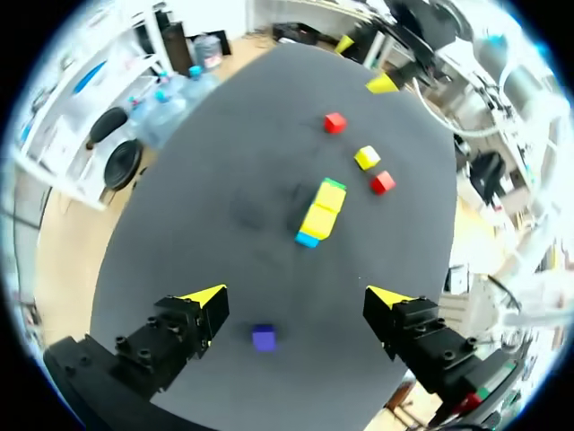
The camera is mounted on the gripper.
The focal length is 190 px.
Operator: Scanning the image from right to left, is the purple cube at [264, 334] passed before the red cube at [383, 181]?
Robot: no
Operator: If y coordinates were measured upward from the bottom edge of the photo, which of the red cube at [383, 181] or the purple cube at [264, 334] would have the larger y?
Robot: the red cube
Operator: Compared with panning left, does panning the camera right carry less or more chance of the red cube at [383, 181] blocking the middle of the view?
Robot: more
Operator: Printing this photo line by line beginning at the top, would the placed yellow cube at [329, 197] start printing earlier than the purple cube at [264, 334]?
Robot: yes
